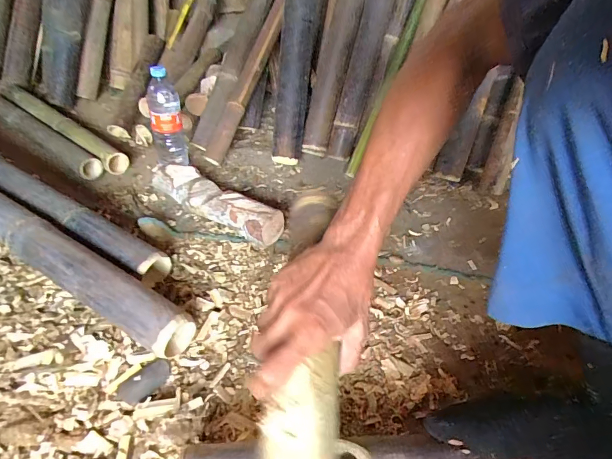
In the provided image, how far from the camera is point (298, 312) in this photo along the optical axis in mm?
345

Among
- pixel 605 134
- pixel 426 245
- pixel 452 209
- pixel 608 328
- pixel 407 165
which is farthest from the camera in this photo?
pixel 452 209

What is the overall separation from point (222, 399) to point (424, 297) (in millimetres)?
360

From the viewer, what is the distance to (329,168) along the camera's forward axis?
0.974 metres

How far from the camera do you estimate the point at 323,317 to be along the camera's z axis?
345mm

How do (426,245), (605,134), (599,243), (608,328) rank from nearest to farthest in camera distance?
(605,134), (599,243), (608,328), (426,245)

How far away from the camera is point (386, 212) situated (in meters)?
0.374

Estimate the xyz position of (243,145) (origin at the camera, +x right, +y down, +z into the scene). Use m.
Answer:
(-0.167, -0.225, 1.066)

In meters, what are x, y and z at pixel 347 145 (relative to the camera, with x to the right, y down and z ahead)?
(0.107, -0.210, 0.979)

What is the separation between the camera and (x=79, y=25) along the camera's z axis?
116.3 cm

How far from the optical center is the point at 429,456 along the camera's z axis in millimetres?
409

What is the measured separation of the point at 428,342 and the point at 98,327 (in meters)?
0.502

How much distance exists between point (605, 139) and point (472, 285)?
52.7 centimetres

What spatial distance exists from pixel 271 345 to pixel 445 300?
409 mm

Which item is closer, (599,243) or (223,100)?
(599,243)

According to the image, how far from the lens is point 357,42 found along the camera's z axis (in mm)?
947

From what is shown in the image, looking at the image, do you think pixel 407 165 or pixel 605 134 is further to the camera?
pixel 407 165

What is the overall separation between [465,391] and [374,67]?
0.744m

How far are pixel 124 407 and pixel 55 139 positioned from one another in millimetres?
709

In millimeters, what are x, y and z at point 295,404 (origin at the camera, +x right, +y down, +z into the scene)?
(-8, 143, 321)

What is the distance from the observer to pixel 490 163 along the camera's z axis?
2.834ft

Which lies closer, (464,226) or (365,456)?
(365,456)

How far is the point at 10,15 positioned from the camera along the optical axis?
1252mm
